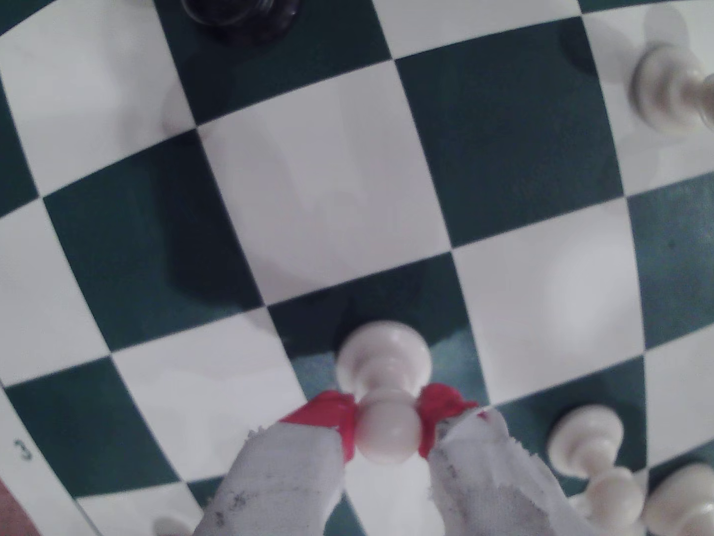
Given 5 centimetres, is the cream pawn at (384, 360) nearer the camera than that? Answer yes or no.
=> No.
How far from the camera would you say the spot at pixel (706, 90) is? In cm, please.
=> 8.2 centimetres.
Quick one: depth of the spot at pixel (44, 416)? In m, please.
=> 0.128 metres.
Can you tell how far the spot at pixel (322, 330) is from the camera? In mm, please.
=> 120 millimetres.
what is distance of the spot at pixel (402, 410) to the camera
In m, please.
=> 0.102 metres.
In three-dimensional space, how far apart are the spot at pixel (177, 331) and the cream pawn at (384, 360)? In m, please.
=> 0.042 metres.
